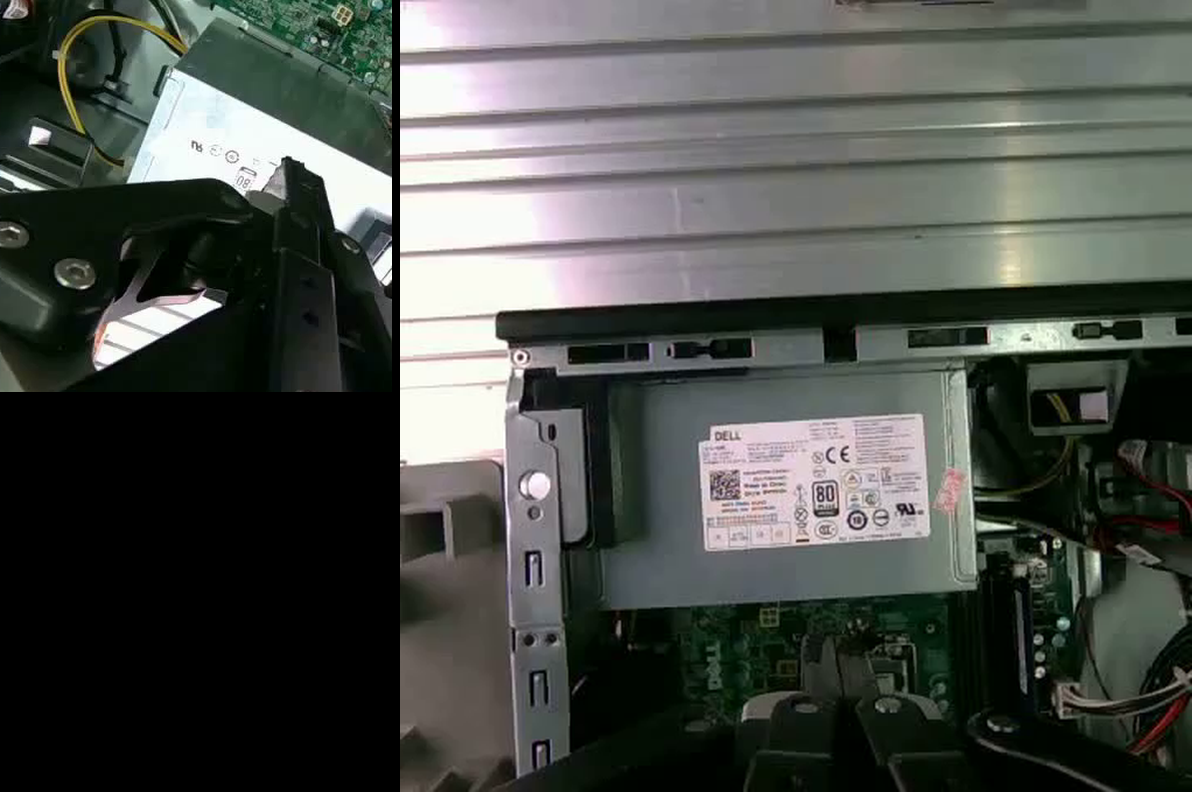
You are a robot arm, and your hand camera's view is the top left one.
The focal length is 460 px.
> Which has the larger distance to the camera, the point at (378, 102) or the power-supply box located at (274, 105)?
the point at (378, 102)
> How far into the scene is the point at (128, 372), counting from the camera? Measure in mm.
69mm
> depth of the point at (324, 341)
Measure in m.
0.078m
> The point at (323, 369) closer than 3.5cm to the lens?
no
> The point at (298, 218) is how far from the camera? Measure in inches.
4.8in
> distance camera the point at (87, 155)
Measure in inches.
9.3in
